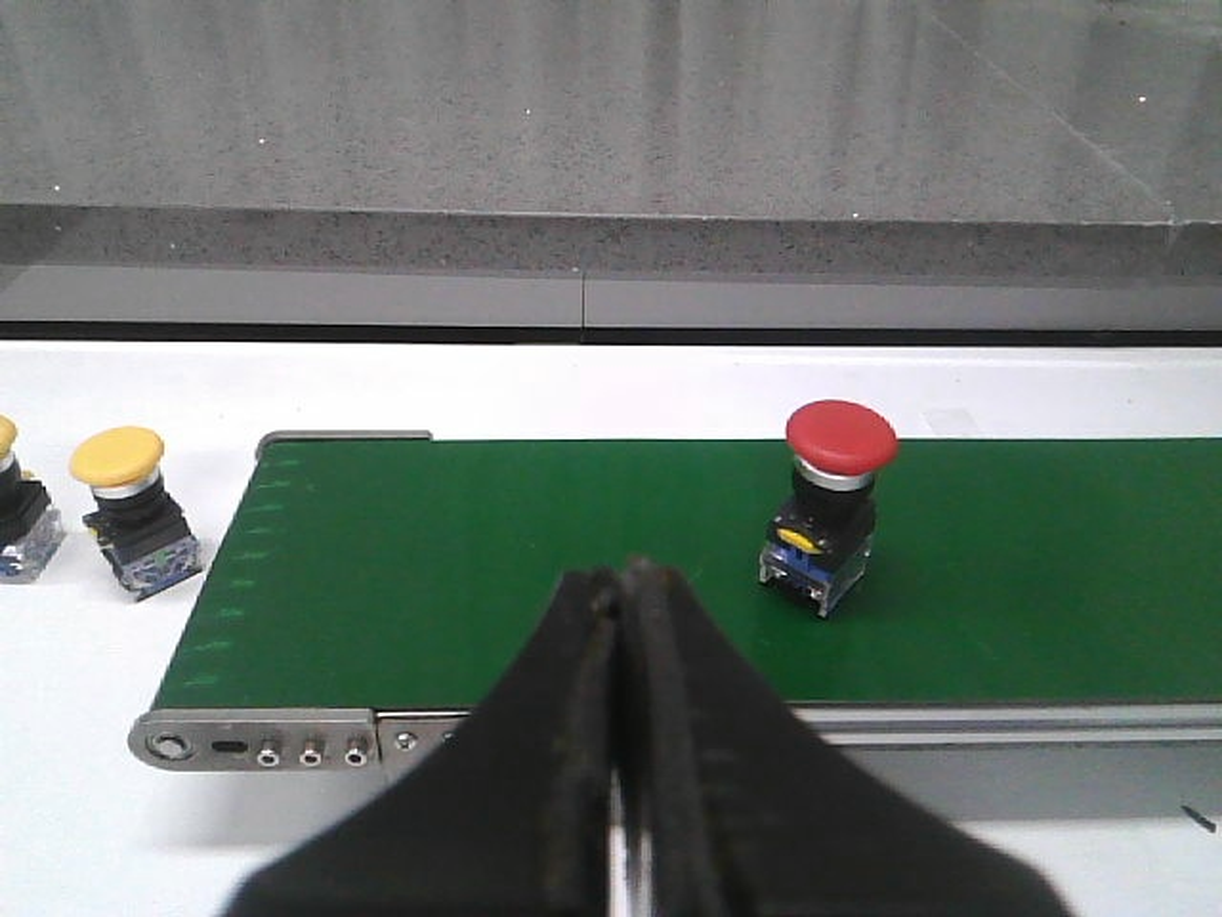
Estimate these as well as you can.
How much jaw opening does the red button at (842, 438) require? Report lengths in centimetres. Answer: Roughly 3.8 cm.
